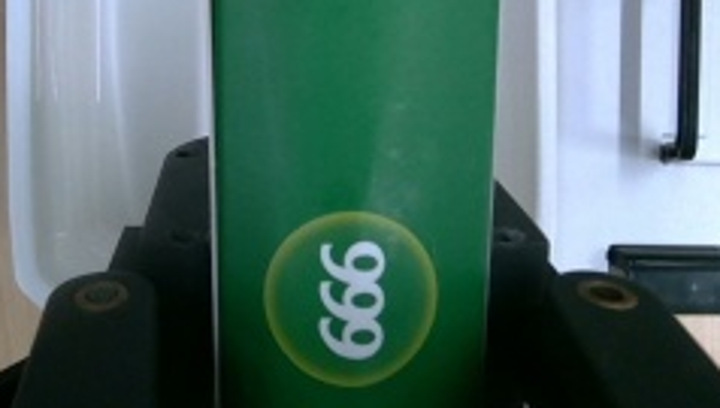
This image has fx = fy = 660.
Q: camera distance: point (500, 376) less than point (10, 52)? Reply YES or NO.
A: YES
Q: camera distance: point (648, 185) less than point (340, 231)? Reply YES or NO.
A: NO
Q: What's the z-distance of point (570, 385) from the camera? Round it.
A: 7 cm
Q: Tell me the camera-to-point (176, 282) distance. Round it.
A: 8 cm
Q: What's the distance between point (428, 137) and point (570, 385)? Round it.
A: 3 cm
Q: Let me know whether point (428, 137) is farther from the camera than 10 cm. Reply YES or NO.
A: NO
